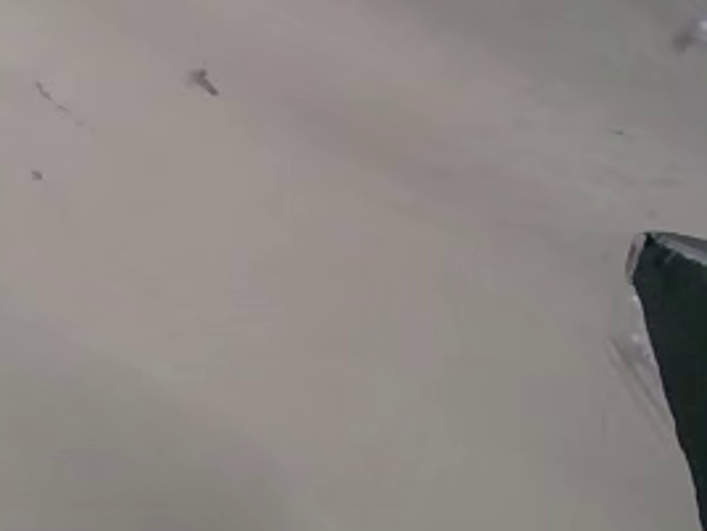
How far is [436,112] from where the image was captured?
253mm

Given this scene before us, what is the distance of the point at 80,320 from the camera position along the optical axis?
171 millimetres

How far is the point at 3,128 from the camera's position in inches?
7.67

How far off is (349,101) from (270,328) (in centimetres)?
7.5

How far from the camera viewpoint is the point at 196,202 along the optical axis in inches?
7.98

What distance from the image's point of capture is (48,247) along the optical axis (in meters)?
0.180

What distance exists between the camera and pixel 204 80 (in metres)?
0.229

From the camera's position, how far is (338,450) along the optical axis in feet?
0.571

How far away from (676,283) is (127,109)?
14.1cm

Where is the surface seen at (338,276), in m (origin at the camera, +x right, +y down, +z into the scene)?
(-0.003, 0.002, 0.205)

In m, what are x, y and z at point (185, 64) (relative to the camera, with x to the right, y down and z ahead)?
(-0.038, -0.045, 0.230)

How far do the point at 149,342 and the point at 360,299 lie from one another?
0.150ft

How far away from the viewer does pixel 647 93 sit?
29.2 cm

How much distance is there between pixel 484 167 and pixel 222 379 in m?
0.096

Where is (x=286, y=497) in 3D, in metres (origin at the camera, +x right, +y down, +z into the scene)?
(-0.011, 0.036, 0.163)

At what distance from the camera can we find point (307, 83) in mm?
241

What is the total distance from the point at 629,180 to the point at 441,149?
0.049 meters
